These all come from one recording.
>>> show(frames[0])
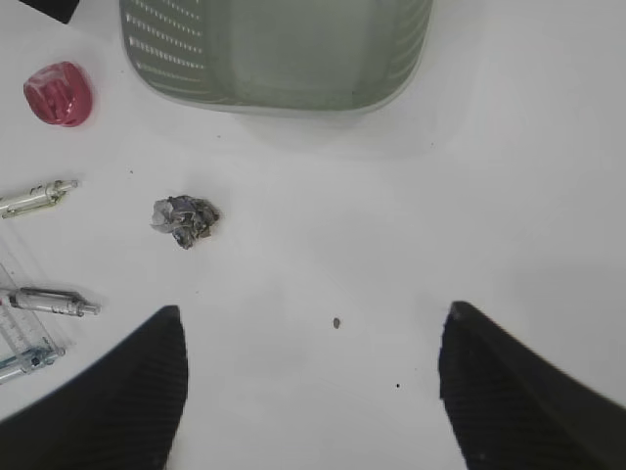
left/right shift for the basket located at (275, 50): Left 18 mm
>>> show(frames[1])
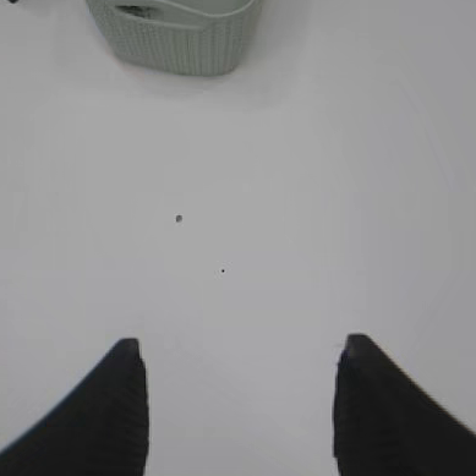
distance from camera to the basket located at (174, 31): 481 mm
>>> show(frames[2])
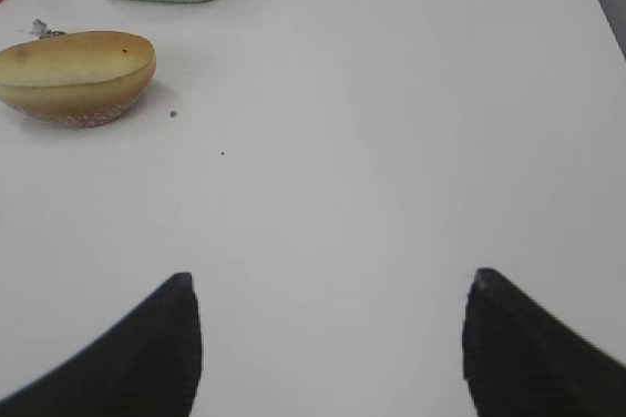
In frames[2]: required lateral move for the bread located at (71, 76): Left
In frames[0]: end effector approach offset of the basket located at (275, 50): 235 mm
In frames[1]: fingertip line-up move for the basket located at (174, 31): Left 44 mm, then up 17 mm
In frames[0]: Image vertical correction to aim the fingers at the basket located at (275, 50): Up
